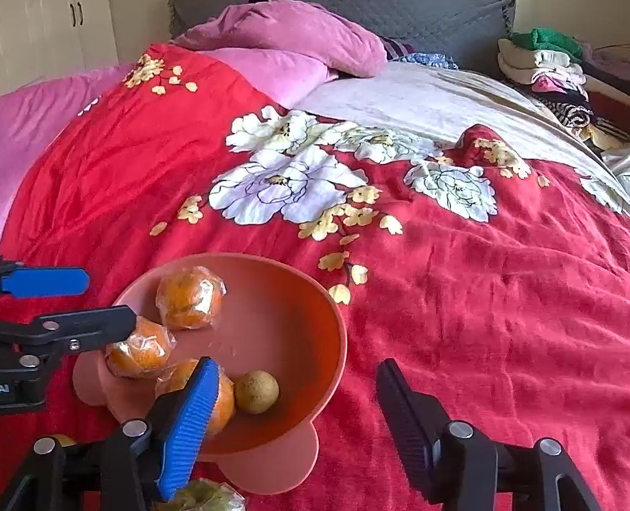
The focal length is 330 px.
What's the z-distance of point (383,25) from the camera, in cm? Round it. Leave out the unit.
148

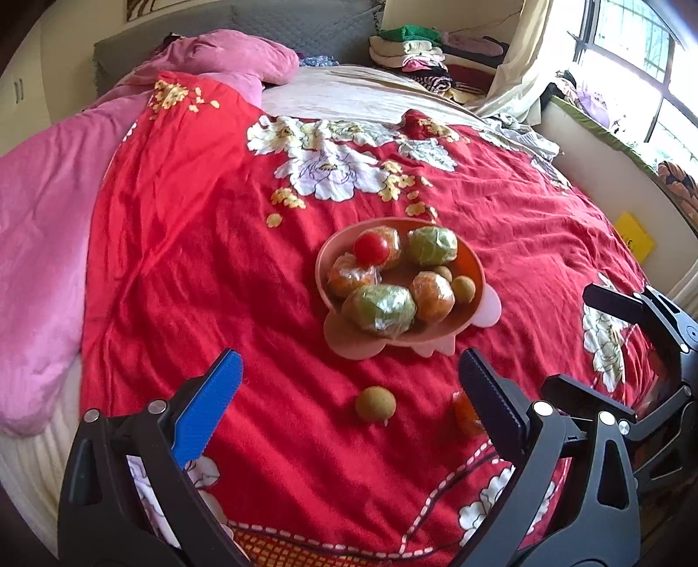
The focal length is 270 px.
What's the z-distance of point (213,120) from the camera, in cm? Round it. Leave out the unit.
29

